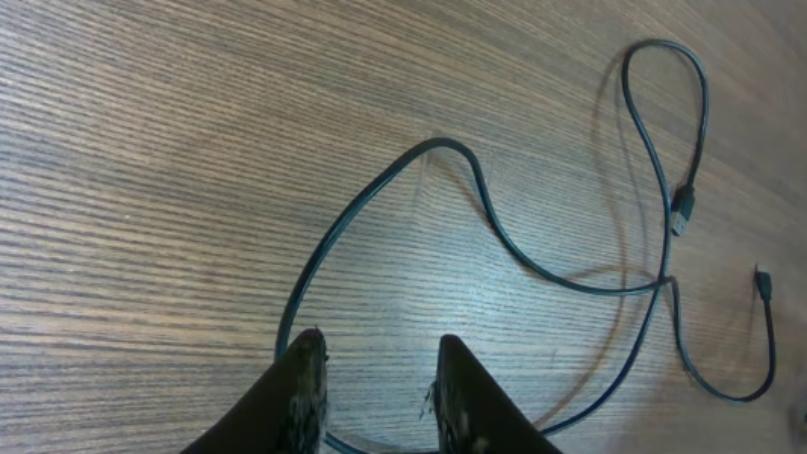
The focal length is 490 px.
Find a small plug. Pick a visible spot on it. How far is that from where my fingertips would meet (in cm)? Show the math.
Where the fingertips would meet: pixel (382, 357), depth: about 9.5 cm
Small plug: pixel (683, 202), depth: about 31.2 cm
Ahead = object depth - fingertip depth = 31.2 - 9.5 = 21.7 cm
Right of the fingertips: about 19.0 cm
Down from the fingertips: about -2.2 cm
Total distance = sqrt(ahead^2 + right^2 + down^2) = sqrt(21.7^2 + 19.0^2 + (-2.2)^2) = 28.9 cm
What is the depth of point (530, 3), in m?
0.246
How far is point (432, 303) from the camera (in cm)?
21.1
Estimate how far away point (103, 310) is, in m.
0.146
